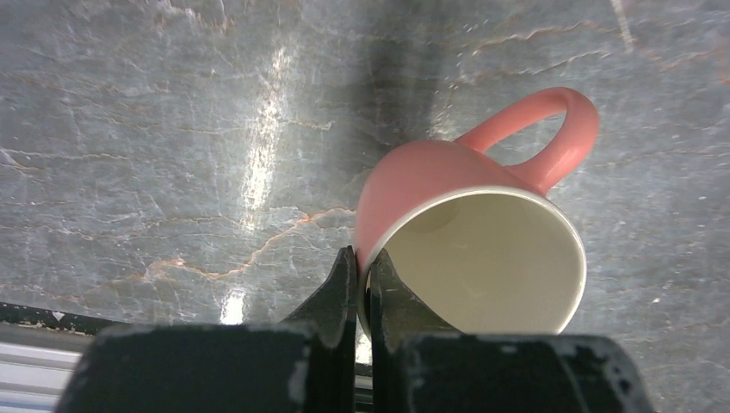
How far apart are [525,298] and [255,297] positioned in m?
0.20

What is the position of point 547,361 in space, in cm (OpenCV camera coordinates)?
(1.5, 1.3, 3.2)

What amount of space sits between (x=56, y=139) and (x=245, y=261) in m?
0.14

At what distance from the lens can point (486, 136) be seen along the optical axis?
160 millimetres

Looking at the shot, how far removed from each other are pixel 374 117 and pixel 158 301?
20.8cm

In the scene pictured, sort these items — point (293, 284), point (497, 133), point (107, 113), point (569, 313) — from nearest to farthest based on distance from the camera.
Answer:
point (569, 313), point (497, 133), point (107, 113), point (293, 284)

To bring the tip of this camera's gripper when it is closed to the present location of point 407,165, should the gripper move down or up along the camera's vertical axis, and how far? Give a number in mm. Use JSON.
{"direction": "up", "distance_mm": 34}

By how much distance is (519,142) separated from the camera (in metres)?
0.25

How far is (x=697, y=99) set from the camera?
0.831 ft

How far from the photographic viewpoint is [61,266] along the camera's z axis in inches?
10.09

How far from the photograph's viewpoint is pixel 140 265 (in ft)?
0.86

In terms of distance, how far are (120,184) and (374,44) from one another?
0.18 meters

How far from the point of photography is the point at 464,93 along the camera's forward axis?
23.6 centimetres

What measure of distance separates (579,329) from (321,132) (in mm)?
282

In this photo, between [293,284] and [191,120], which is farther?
[293,284]

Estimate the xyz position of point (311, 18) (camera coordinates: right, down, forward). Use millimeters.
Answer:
(-34, -108, 211)

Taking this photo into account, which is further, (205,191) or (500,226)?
(205,191)

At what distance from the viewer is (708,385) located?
37.6cm

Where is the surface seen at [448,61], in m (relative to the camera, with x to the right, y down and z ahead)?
(0.048, -0.090, 0.228)

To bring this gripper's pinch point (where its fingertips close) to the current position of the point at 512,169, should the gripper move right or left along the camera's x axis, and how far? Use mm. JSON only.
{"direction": "right", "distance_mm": 53}

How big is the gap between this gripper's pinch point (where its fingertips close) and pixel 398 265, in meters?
0.04

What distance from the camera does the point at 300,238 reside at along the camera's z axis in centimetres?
26.5

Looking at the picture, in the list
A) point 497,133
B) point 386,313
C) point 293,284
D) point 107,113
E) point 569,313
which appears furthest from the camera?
point 293,284

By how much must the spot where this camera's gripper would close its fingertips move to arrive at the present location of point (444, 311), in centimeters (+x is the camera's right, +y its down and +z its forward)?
(3.5, 2.7, 1.6)

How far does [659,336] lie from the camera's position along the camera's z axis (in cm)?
34.2

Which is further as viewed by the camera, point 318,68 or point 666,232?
point 666,232

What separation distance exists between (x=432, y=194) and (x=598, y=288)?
0.28m
